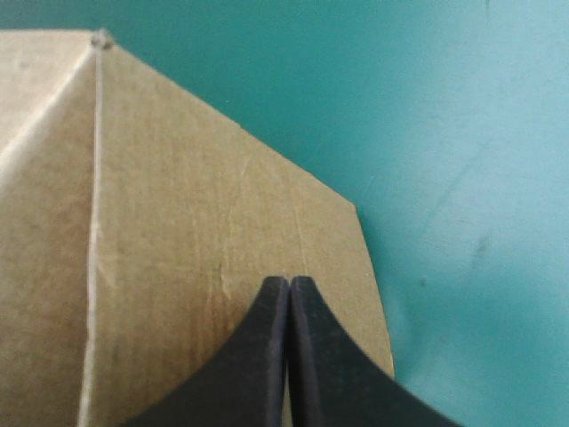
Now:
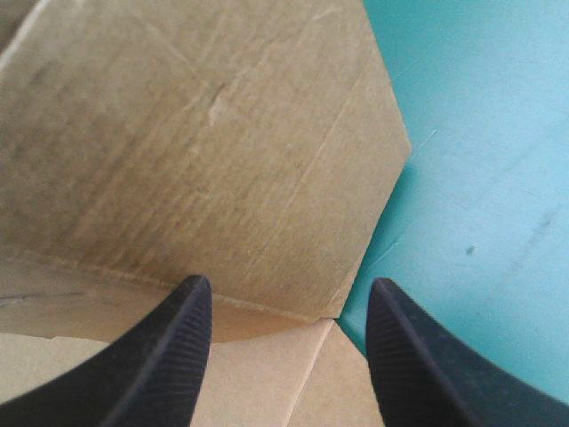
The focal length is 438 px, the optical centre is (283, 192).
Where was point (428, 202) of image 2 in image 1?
[379, 243]
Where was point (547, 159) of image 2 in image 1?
[472, 188]
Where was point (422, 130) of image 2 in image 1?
[362, 178]
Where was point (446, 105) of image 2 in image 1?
[378, 152]
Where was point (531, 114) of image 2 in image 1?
[450, 149]
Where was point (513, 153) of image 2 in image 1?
[442, 187]
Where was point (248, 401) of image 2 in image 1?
out of view
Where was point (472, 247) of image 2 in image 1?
[424, 279]
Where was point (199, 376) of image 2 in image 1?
on the gripper
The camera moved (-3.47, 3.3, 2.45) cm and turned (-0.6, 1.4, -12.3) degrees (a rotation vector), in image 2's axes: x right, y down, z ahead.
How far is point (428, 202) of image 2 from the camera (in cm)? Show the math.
Match in image 1: (379, 243)
Lens distortion: small
Corrected for the turn = (379, 243) rotated by (0.6, -1.4, 12.3) degrees = (355, 256)
Parallax in x = 355 - 428 = -73 px
Pixels from centre = 355 - 283 = 72 px
Depth = (focal length × move right - pixels from centre × move ahead) / parallax = (438 × (-3.47) - 72 × 2.45) / (-73) = (-1519.86 - 176.4) / (-73) = -1696.26 / (-73) = 23.2 cm
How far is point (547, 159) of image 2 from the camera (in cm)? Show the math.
Match in image 1: (472, 188)
Lens distortion: small
Corrected for the turn = (472, 188) rotated by (0.6, -1.4, 12.3) degrees = (457, 222)
Parallax in x = 457 - 547 = -90 px
Pixels from centre = 457 - 283 = 174 px
Depth = (focal length × move right - pixels from centre × move ahead) / parallax = (438 × (-3.47) - 174 × 2.45) / (-90) = (-1519.86 - 426.3) / (-90) = -1946.16 / (-90) = 21.6 cm
